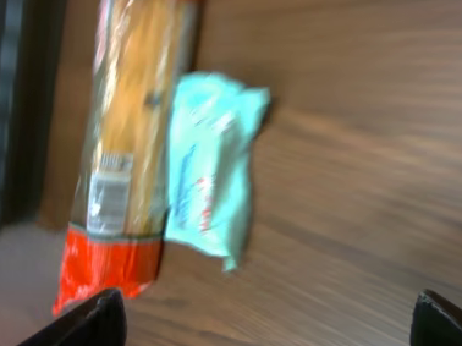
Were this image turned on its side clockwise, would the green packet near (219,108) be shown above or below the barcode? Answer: Below.
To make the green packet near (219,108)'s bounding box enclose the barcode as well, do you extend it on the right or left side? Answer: Left.
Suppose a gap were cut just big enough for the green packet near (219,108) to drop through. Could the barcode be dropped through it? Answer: Yes.
